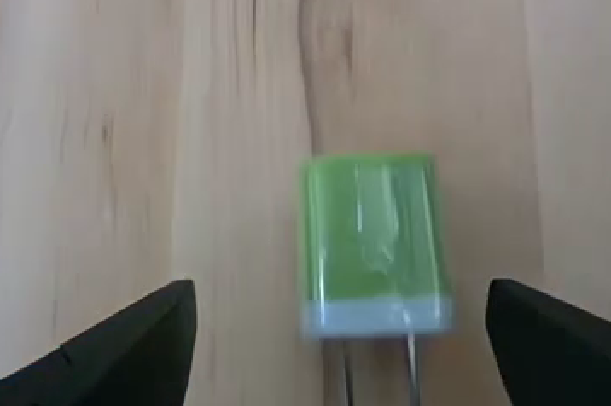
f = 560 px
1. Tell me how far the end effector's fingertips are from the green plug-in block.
About 12 millimeters
